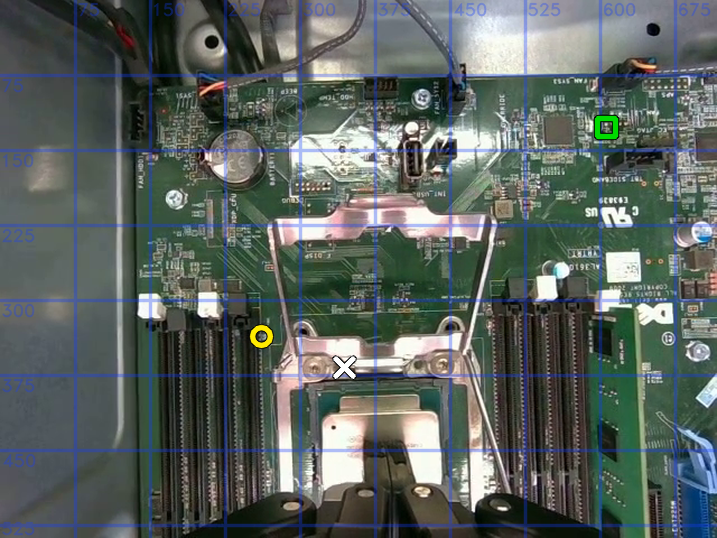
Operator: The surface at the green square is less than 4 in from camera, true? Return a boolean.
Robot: False
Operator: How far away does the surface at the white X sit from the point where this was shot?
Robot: ~6.3 in
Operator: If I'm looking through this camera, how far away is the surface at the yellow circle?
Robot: ~6.5 in
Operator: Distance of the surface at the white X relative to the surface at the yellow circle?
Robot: ~1.3 in
